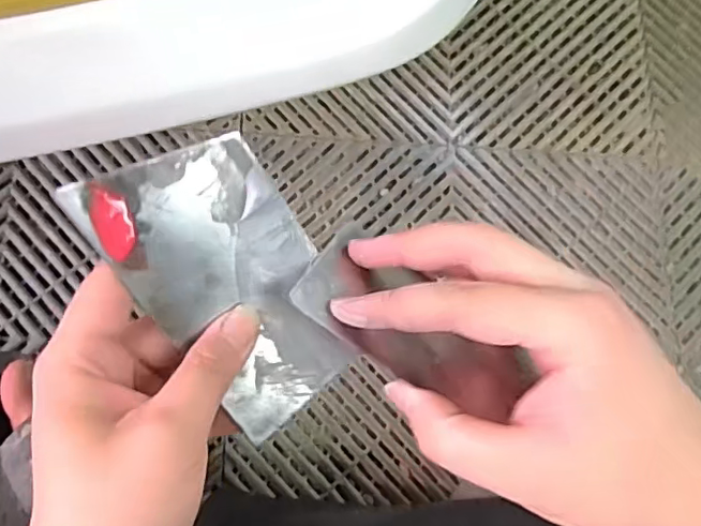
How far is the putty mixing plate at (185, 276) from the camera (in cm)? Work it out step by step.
Edges: (125, 166), (308, 403)
Real size ≈ 12.7 cm
Apparent size = √((308 - 125)² + (403 - 166)²) = 299 px
Focal length ≈ 630 px
Distance = focal length × real size / apparent size = 630 × 12.7 / 299 = 26.8 cm
